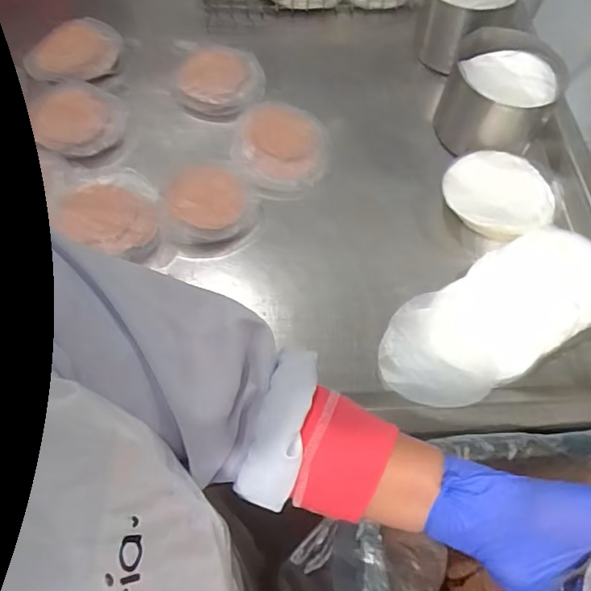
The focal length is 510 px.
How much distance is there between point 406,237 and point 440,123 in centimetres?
17.9

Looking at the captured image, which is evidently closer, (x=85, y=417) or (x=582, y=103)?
(x=85, y=417)

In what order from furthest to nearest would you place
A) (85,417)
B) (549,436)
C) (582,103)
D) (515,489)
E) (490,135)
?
(582,103), (490,135), (549,436), (515,489), (85,417)

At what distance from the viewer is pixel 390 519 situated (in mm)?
339

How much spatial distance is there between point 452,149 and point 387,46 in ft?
0.861

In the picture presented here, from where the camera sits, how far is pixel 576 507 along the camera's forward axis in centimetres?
29.5

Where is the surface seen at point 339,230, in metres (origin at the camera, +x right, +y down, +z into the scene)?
(0.056, -0.083, 0.653)

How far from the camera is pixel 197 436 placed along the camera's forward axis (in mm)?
313

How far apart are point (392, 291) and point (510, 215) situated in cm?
17.3

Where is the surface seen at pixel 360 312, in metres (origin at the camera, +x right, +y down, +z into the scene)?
(0.075, 0.019, 0.593)

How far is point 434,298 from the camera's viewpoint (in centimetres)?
59.6

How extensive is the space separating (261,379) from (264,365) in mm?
12

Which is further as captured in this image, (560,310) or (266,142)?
(266,142)

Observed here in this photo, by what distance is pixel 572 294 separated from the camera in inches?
22.14

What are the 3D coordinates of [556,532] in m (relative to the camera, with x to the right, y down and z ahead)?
(0.151, 0.137, 0.296)

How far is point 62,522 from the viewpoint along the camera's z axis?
21.7 cm

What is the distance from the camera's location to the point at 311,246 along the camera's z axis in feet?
2.088

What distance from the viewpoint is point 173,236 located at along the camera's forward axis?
0.618m

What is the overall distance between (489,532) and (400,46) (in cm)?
75.4

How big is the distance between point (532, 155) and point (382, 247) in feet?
1.029

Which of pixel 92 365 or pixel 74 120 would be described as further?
pixel 74 120

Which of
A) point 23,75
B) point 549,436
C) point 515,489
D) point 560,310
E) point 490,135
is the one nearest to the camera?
point 515,489

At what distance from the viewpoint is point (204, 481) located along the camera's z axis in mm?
339
